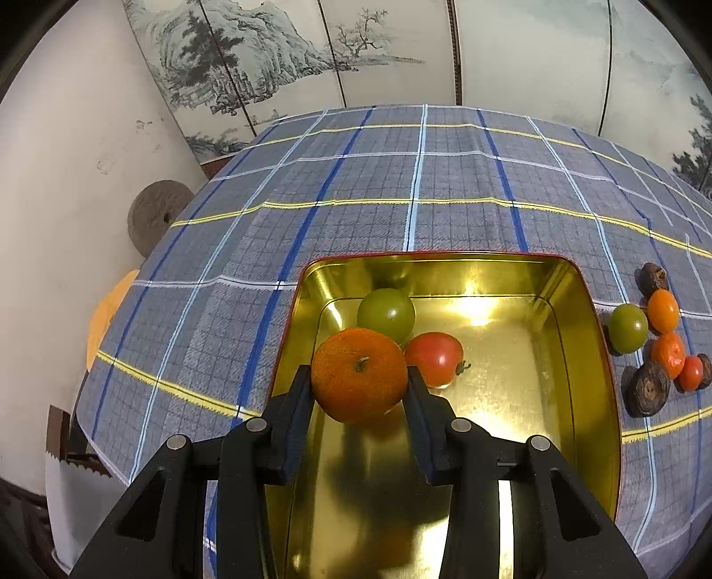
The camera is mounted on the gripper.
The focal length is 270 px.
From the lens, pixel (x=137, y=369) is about 0.206 m away.
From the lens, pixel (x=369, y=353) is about 0.100 m away.
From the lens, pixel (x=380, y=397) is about 0.094 m away.
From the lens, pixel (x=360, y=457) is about 0.142 m away.
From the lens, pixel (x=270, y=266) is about 0.241 m away.
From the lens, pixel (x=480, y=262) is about 0.154 m away.
